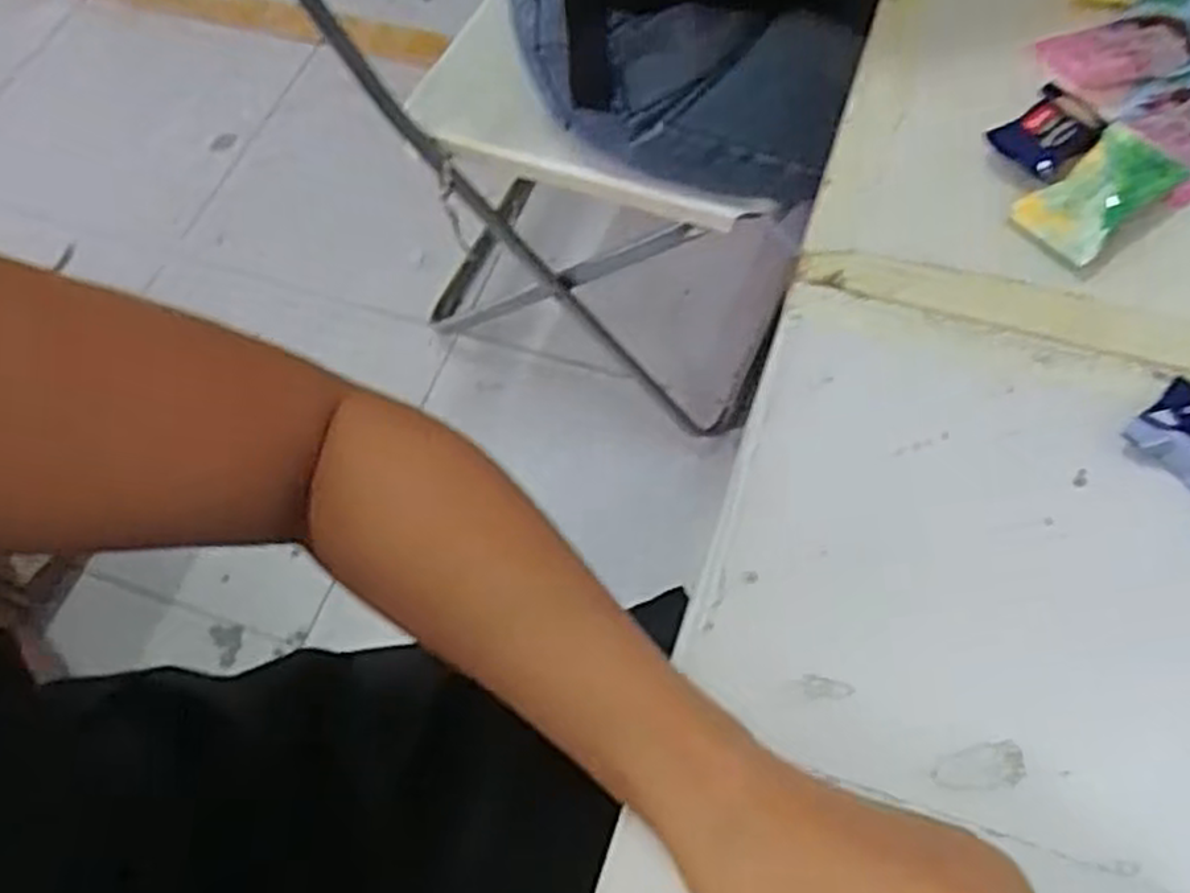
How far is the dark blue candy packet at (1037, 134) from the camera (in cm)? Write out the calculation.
Edges: (1011, 168), (1082, 100)
Real size ≈ 4.3 cm
Apparent size = √((1082 − 1011)² + (168 − 100)²) = 98 px
Focal length ≈ 950 px
Depth = focal length × real size / apparent size = 950 × 4.3 / 98 = 41.7 cm
